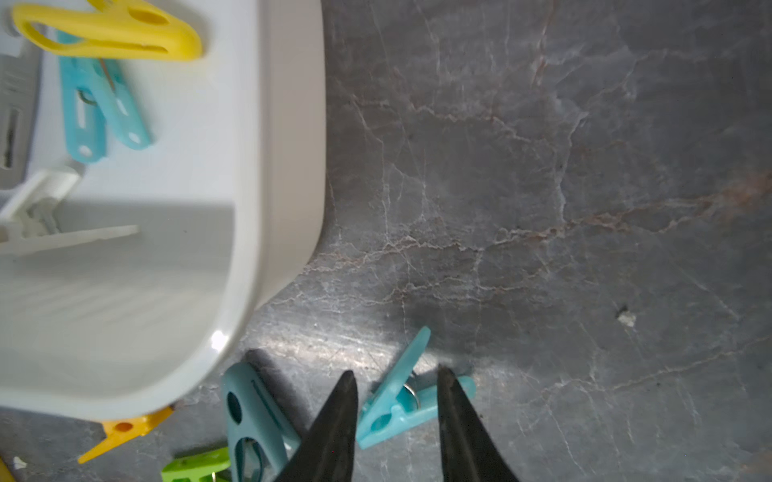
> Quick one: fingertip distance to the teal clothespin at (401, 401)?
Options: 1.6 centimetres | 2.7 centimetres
2.7 centimetres
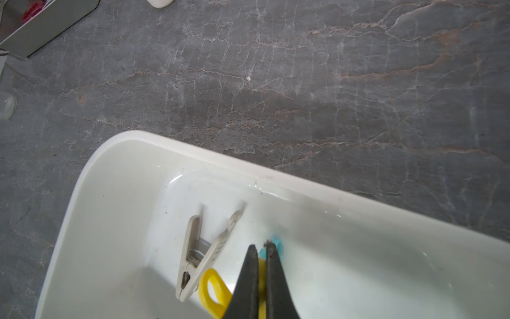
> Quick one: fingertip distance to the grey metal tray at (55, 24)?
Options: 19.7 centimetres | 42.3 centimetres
42.3 centimetres
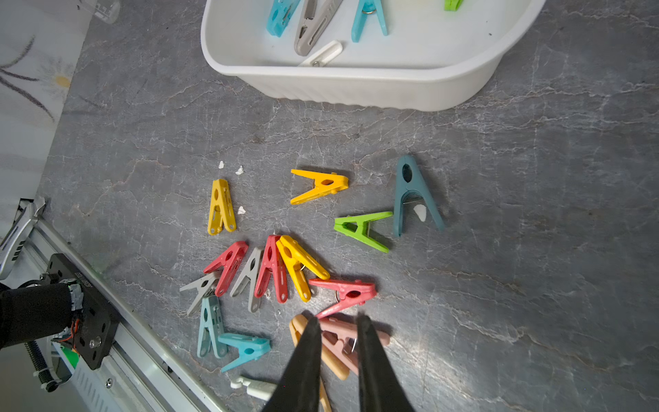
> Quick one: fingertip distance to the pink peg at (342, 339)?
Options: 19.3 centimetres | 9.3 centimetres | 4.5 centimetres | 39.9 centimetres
9.3 centimetres
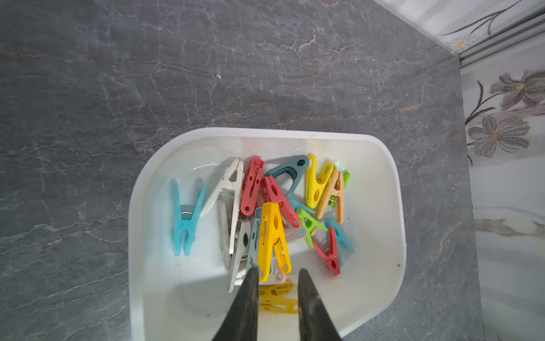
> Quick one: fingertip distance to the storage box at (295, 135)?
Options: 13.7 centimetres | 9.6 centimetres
9.6 centimetres
